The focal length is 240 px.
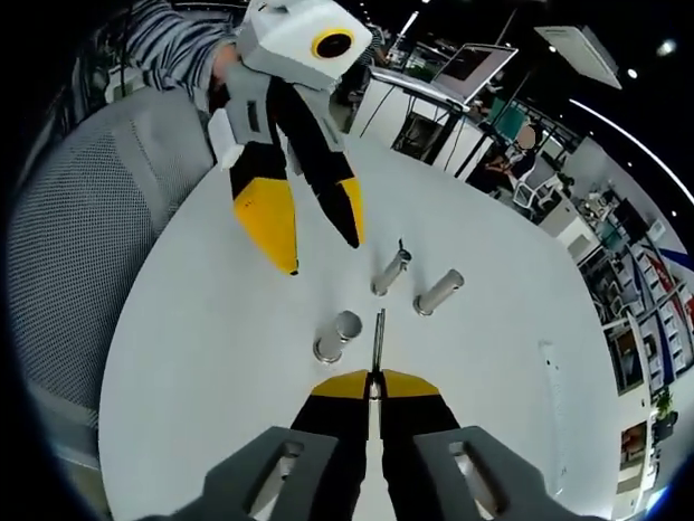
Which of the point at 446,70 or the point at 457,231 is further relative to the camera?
the point at 446,70

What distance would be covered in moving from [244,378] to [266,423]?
40mm

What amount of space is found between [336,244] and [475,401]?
24.5cm

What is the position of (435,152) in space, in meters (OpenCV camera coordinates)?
(0.315, -0.396, 0.758)

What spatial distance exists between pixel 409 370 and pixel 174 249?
273 mm

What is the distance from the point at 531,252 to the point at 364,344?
0.54 metres

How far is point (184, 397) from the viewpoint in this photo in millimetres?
132

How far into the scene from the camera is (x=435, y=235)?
35.4 cm

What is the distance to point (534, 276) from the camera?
16.03 inches

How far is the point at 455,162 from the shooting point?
1795 millimetres

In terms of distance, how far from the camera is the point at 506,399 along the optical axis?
20.9 cm

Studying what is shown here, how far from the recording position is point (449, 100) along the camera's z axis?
1.432 feet

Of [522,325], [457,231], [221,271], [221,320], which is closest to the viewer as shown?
[221,320]

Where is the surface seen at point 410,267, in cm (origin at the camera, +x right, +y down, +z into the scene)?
(8.1, 0.9, 29.3)

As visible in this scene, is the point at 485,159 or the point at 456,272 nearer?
the point at 456,272

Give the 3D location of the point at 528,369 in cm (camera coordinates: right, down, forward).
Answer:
(26.6, 16.1, 24.7)

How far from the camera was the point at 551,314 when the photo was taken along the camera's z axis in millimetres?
348

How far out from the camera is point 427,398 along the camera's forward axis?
7.4 centimetres

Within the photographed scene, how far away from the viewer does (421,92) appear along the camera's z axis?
44.2 centimetres

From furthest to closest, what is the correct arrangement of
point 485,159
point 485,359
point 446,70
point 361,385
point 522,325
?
point 485,159
point 446,70
point 522,325
point 485,359
point 361,385

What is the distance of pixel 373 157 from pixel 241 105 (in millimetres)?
399

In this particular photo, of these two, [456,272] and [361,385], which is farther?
[456,272]

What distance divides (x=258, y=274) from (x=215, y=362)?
0.316 ft
